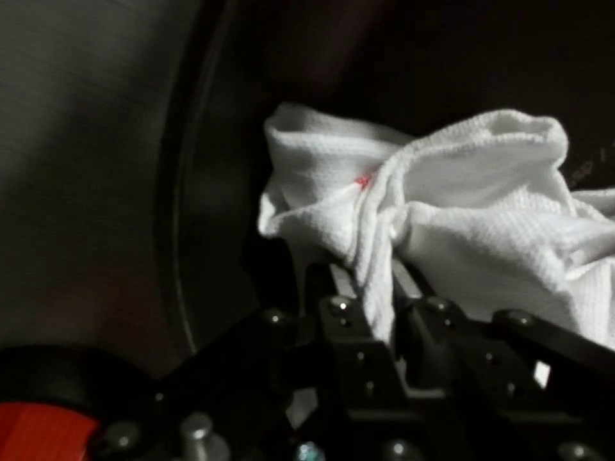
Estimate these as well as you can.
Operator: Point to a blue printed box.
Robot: I can't tell, because I don't see any blue printed box.
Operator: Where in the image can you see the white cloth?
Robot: x=477, y=237
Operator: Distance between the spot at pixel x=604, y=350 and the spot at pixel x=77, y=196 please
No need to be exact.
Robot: I get 0.18 meters.
